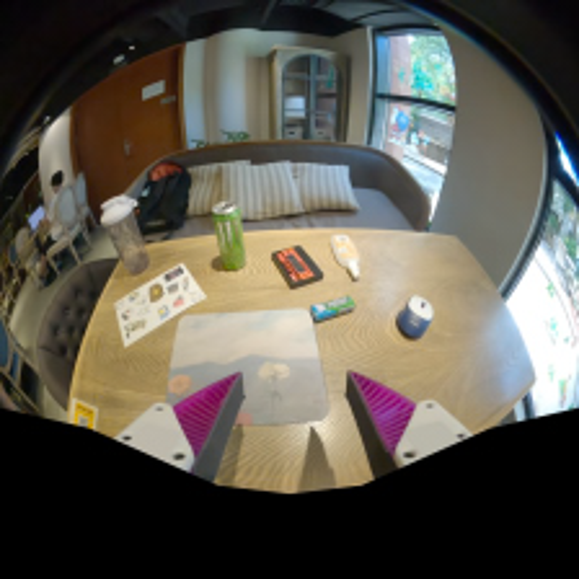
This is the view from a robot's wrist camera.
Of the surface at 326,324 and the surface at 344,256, the surface at 326,324 is lower.
